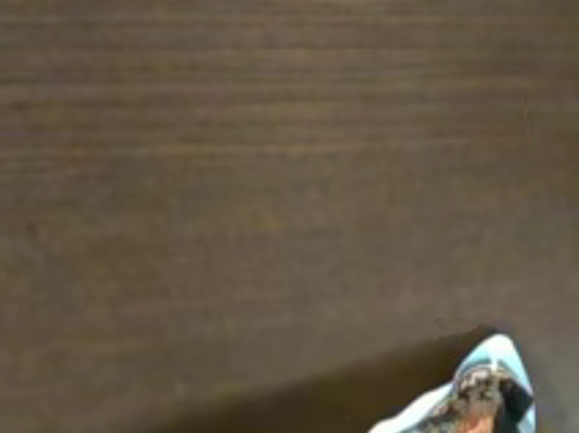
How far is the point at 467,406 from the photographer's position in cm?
30.4

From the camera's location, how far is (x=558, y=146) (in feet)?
1.06

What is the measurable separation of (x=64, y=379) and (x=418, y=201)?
5.03 inches

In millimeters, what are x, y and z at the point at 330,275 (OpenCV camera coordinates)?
(15, 20, 312)

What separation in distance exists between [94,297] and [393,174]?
0.10m

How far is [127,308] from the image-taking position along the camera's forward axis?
1.003 feet

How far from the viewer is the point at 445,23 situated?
0.32 meters

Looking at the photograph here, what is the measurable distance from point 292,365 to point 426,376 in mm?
47

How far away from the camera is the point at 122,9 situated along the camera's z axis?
310mm

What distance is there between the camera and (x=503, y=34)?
0.32 m

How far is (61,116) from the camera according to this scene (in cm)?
30.7

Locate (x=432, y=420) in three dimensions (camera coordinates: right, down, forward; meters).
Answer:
(0.048, 0.070, 0.301)

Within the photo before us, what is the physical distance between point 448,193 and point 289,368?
0.271 feet

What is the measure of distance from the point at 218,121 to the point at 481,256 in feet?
0.33

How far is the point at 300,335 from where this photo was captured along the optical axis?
311mm

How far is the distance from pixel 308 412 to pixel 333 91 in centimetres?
11.0

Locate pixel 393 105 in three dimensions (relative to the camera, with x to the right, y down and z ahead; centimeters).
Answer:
(3.7, -3.9, 31.7)

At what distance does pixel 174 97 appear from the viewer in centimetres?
31.0
